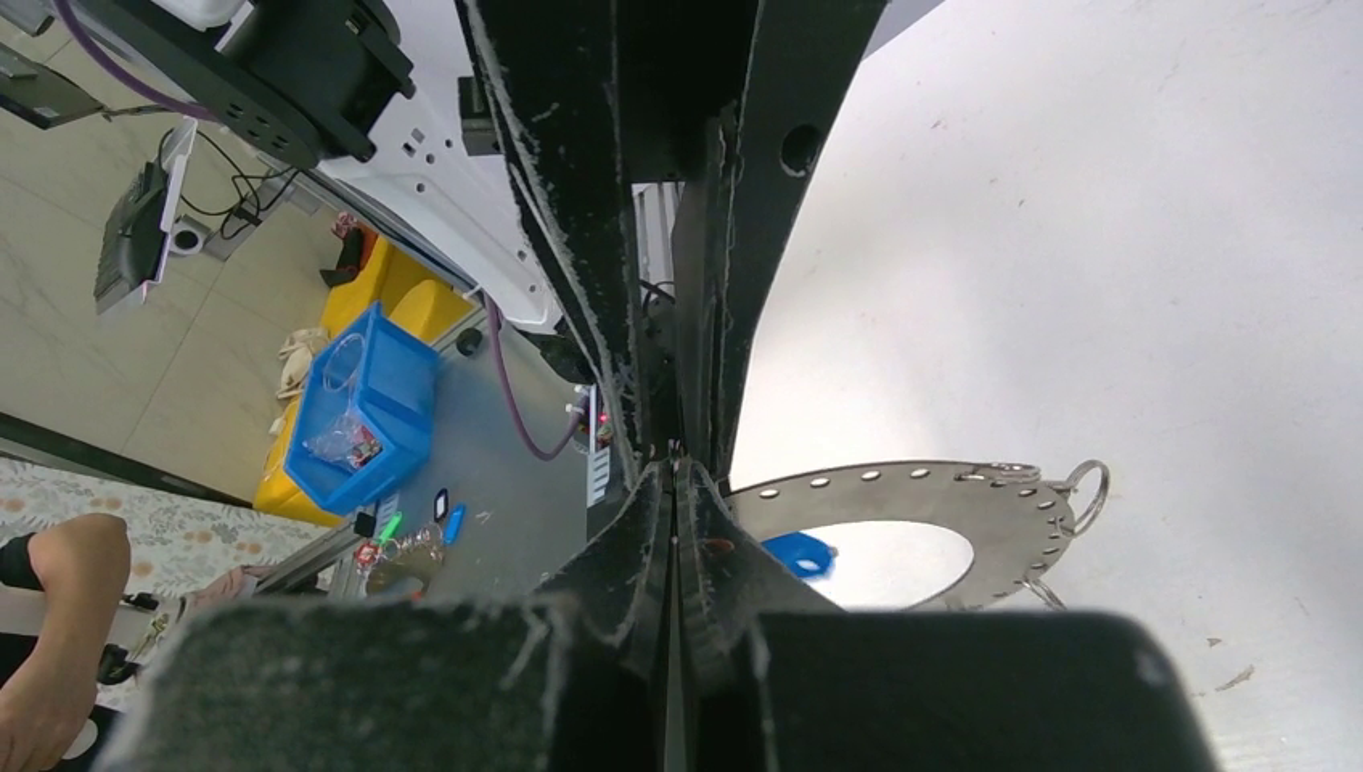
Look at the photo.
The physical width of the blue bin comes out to 24.4 centimeters.
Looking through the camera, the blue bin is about 86.2 centimeters away.
